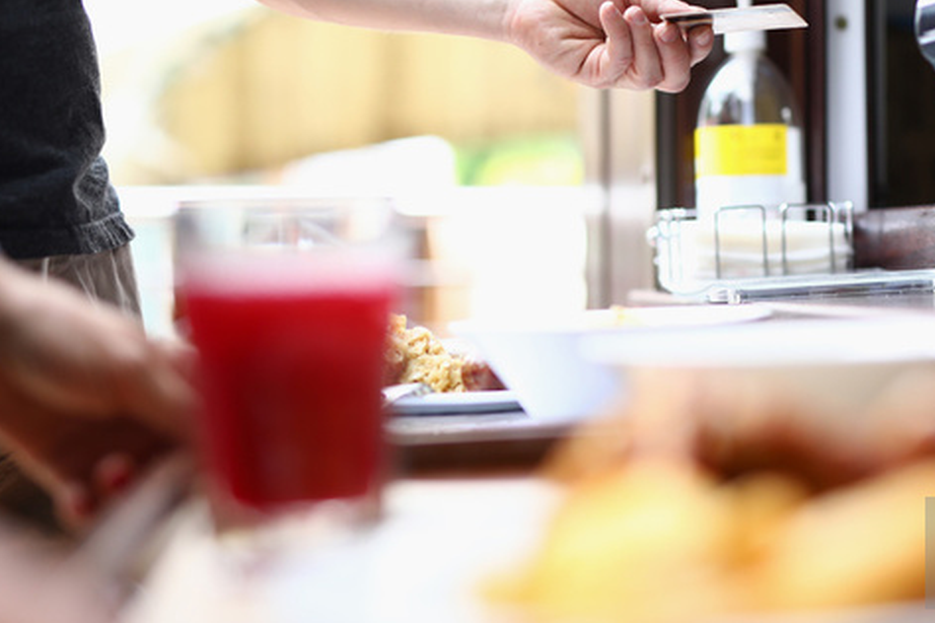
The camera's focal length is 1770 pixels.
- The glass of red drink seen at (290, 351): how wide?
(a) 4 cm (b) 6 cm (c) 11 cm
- (b) 6 cm
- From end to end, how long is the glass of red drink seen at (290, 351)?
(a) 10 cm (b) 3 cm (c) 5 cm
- (a) 10 cm
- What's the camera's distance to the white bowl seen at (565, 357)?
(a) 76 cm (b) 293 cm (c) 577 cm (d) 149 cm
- (a) 76 cm
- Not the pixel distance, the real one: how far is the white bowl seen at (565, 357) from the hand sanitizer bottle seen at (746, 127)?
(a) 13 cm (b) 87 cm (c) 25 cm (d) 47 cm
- (b) 87 cm
